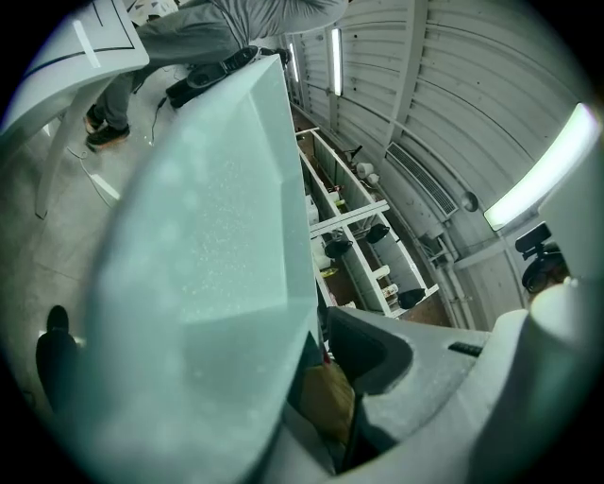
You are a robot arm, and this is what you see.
In this image, the depth of point <363, 225> is roughly 1.86 meters.
Of point <356, 137> and point <338, 158>, the one nearer the lens is point <338, 158>.
Point <346, 246> is at a depth of 1.22 meters.
The distance from the camera to point <369, 235> comes out to 1.30 meters.
